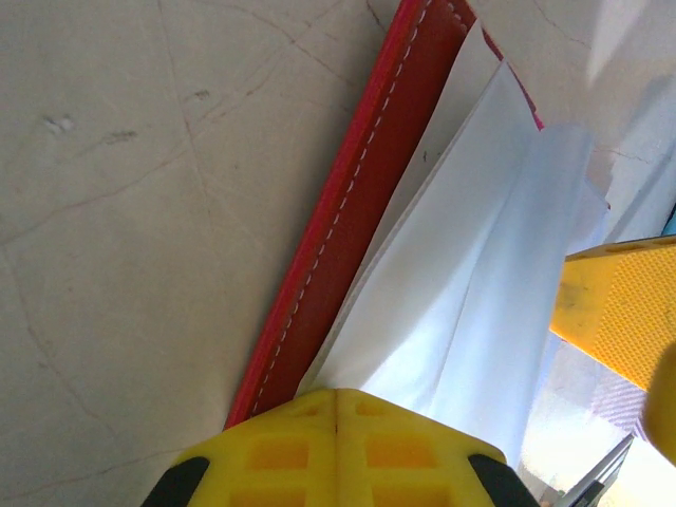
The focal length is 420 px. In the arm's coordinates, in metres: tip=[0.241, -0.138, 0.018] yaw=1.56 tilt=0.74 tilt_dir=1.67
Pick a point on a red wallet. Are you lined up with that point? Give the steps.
Red wallet: pixel (428, 31)
Where the gripper would land if lowered vertically: (320, 400)
Error right in the image ≈ 0.024 m
Error up in the image ≈ 0.077 m
Image right, in the arm's axes = (cos(yaw), sin(yaw)) = (cos(1.56), sin(1.56)) = (0.011, 1.000)
Image up, in the arm's axes = (-sin(yaw), cos(yaw)) = (-1.000, 0.011)
Move = error right · image right + error up · image up = 0.024 · (0.011, 1.000) + 0.077 · (-1.000, 0.011) = (-0.077, 0.025) m
New position = tip + move = (0.241, -0.138) + (-0.077, 0.025) = (0.164, -0.113) m
Distance to move = √((-0.077)² + 0.025²) = 0.081 m
Lined up (within 0.02 m)? 0.081 ≥ 0.02, so no
